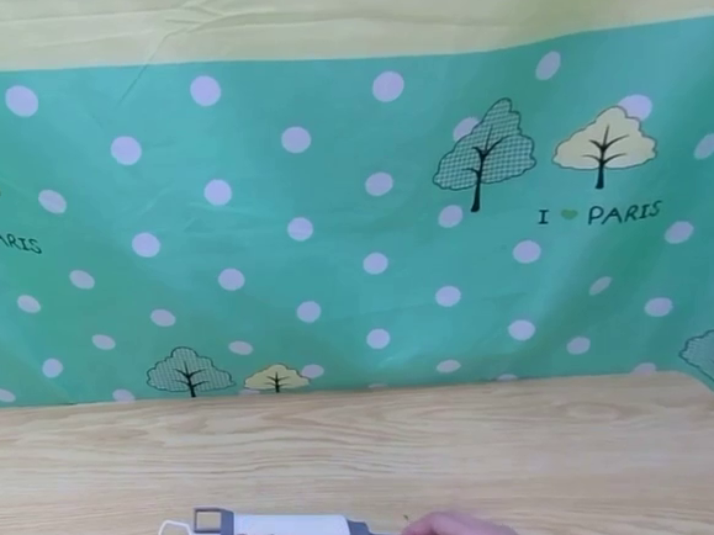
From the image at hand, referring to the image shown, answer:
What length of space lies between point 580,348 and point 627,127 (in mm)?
287

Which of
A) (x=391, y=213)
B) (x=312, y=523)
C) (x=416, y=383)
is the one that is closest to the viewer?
(x=312, y=523)

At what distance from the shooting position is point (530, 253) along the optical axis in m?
0.670

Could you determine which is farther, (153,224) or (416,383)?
(416,383)

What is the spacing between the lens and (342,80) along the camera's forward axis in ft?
1.693

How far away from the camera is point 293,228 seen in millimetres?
583

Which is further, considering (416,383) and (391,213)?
(416,383)

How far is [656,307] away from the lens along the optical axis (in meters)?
0.744

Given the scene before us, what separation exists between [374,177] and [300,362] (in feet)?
0.811

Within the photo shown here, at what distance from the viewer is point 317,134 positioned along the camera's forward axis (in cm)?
54.0

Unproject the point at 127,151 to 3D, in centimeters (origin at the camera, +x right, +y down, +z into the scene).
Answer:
(-20.1, -11.7, 48.5)

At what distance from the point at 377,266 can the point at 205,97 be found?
0.265m

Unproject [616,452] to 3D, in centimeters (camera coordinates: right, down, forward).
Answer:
(25.4, 20.9, 66.2)

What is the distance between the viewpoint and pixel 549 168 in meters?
0.641

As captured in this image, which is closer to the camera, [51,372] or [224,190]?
[224,190]

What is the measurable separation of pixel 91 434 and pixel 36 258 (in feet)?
0.804

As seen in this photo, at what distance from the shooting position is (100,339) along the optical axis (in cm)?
60.4

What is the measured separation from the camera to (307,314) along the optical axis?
2.063 feet

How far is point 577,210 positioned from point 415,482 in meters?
0.338

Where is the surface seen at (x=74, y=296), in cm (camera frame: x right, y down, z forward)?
(-29.6, 3.4, 56.3)

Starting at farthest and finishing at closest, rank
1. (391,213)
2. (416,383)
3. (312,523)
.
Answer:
(416,383)
(391,213)
(312,523)

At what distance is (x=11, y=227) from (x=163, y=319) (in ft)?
0.621

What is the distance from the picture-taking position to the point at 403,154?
573 millimetres
